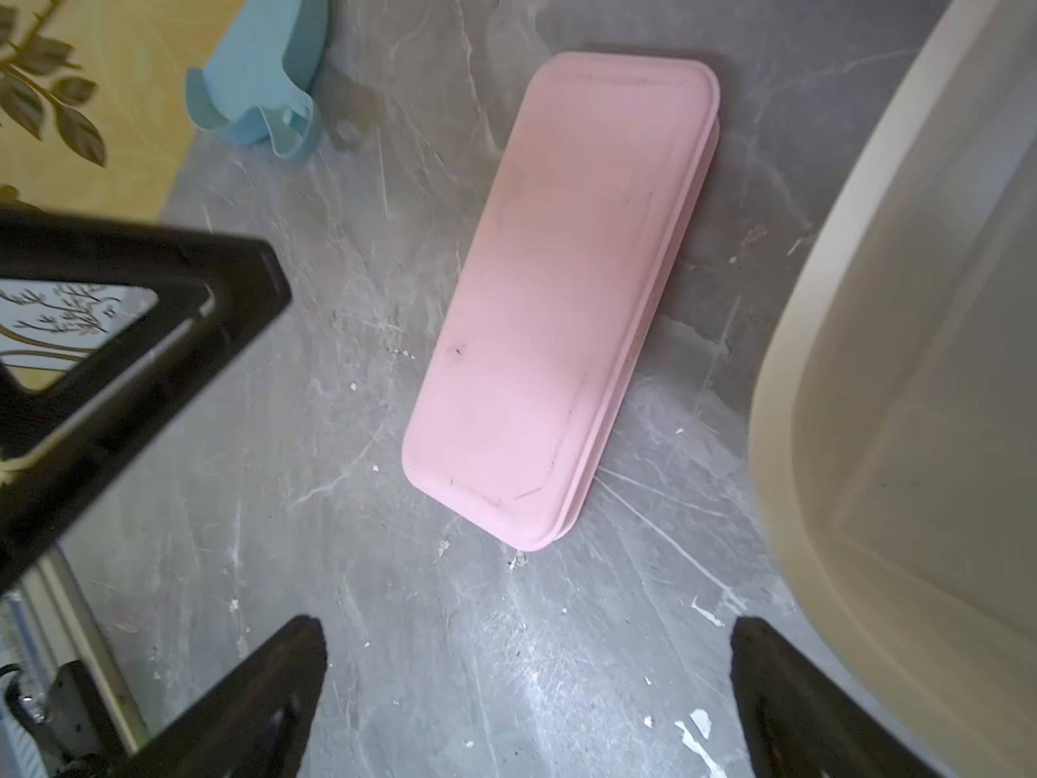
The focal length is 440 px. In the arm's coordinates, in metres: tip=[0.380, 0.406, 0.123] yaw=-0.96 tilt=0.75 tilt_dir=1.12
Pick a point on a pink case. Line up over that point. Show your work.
Pink case: pixel (611, 144)
Spot straight below the gripper: (620, 555)
Error right in the picture ≈ 0.008 m, after correcting for the viewing angle (in raw pixels, the point is left of the landing spot)
Error up in the picture ≈ 0.167 m
Picture right, in the arm's axes = (cos(yaw), sin(yaw)) = (cos(-0.96), sin(-0.96)) = (0.574, -0.819)
Picture up, in the arm's axes = (-sin(yaw), cos(yaw)) = (0.819, 0.574)
Move = error right × picture right + error up × picture up = 0.008 × (0.574, -0.819) + 0.167 × (0.819, 0.574) = (0.141, 0.089) m
Target = tip + move = (0.380, 0.406) + (0.141, 0.089) = (0.521, 0.495) m
Distance to move = √(0.141² + 0.089²) = 0.167 m
Already lined up (within 0.02 m)? 0.167 ≥ 0.02, so no
